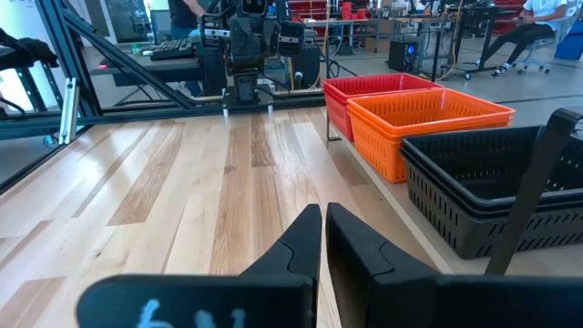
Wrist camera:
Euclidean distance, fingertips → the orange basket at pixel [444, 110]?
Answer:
40.7 centimeters
